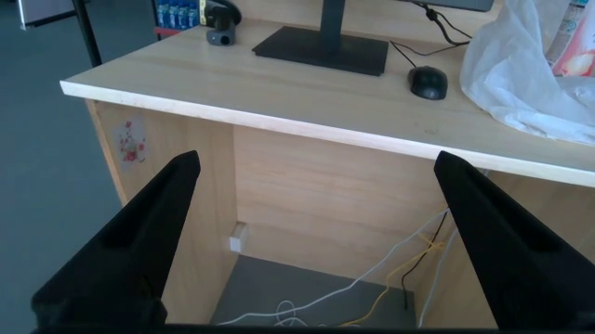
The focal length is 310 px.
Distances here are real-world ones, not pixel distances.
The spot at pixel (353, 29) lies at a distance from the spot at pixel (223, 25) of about 31.4 centimetres.
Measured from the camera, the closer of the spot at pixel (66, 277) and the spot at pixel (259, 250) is the spot at pixel (66, 277).
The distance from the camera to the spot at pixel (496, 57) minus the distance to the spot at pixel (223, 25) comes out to -11.6 centimetres.
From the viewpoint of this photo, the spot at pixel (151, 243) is 8.7 centimetres away.
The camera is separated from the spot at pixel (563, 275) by 7.1 centimetres.
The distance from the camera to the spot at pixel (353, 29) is 69.8 centimetres.
